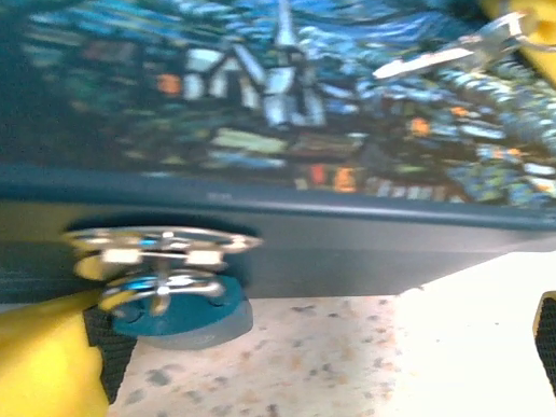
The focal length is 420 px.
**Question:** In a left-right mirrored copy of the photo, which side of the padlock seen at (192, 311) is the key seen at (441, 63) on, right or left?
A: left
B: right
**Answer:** A: left

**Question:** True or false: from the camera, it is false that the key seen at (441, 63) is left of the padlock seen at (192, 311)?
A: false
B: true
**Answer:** B: true

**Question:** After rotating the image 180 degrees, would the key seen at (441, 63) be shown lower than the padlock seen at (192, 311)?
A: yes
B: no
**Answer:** A: yes

